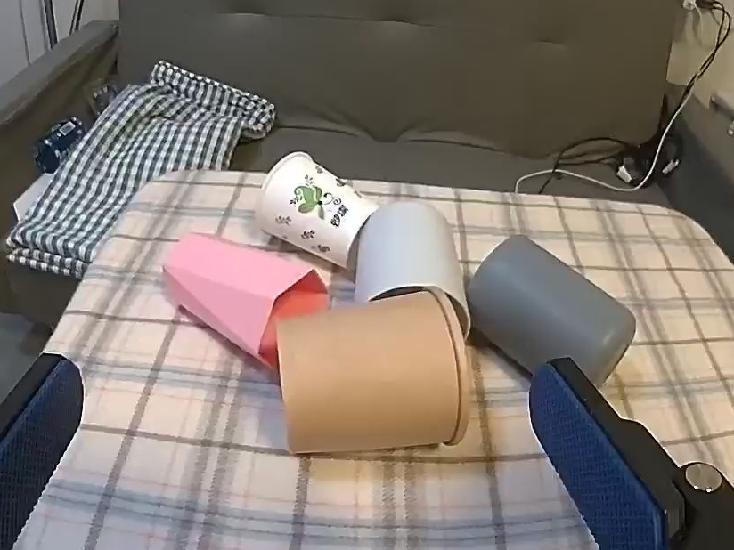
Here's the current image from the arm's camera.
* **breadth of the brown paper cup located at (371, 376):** 88 millimeters.
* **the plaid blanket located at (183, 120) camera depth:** 960 millimeters.
